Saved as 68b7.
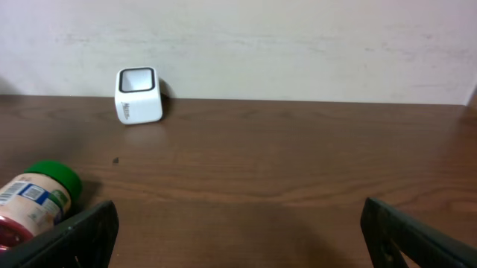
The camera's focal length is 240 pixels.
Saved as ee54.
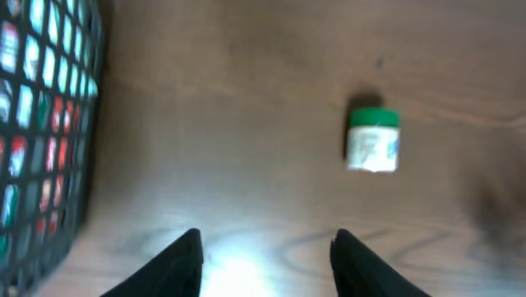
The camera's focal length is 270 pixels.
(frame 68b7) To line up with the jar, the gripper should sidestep left.
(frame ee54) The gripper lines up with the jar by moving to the right.
